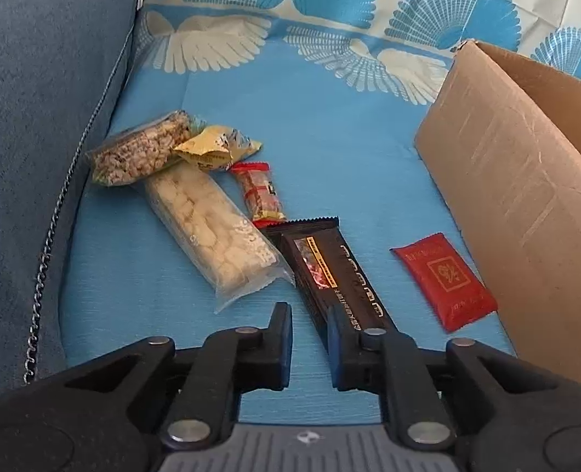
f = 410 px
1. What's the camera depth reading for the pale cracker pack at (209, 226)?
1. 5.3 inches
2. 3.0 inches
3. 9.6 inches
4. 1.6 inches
3
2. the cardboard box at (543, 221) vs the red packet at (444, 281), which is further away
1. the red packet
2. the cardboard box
1
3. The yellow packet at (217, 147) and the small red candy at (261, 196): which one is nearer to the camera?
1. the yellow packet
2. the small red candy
1
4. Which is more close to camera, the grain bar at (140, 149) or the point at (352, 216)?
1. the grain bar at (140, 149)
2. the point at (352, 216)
1
